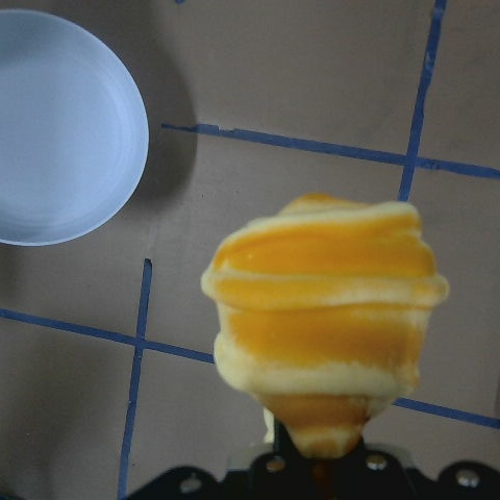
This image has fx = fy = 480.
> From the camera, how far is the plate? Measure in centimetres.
Measured from the camera, the plate is 51.2 cm away.
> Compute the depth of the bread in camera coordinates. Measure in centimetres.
The range from the camera to the bread is 12.1 cm.
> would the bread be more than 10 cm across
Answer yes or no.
no
